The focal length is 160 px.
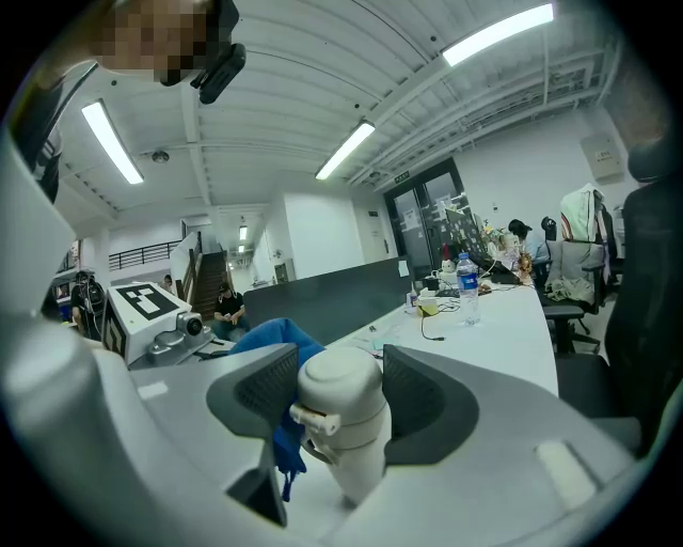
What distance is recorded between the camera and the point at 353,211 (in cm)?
318.3

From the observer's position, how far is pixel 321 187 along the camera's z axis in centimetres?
284.8

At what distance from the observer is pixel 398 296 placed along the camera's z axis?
29.72 inches

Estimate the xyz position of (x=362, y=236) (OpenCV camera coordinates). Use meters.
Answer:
(0.414, -0.631, 3.322)

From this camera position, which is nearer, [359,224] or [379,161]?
[379,161]

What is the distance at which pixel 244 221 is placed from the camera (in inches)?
162.47

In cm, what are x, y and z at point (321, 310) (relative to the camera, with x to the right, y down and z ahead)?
(-6.8, 14.2, 51.7)

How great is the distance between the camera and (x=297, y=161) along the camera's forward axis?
2.363 meters

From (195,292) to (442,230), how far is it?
306.42 inches

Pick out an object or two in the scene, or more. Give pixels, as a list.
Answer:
- white drink container (342, 412)

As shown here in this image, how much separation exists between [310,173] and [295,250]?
1.520m

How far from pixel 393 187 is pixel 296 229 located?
2.699 meters

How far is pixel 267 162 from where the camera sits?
7.171 feet

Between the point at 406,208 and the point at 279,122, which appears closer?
the point at 279,122

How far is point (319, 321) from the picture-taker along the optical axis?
50.9cm

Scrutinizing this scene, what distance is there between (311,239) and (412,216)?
2.387 meters

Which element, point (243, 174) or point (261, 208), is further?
point (261, 208)

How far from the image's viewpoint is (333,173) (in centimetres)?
293.7
